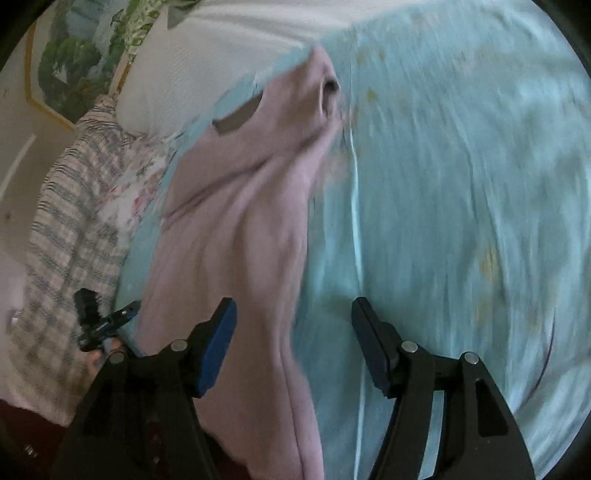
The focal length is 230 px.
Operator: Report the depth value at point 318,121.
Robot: Roughly 23.2 centimeters from the viewpoint.
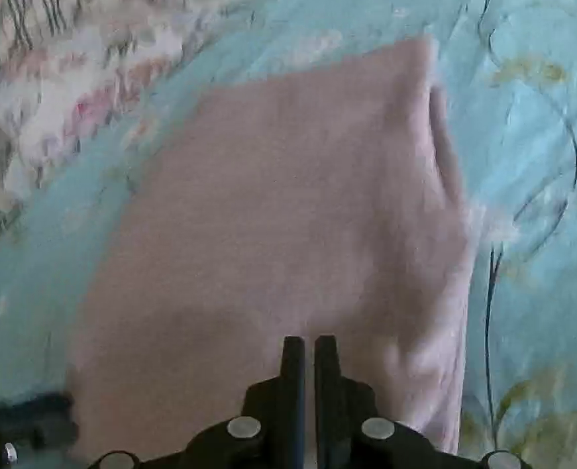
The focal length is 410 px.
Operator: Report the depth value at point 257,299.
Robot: Roughly 17.1 centimeters from the viewpoint.
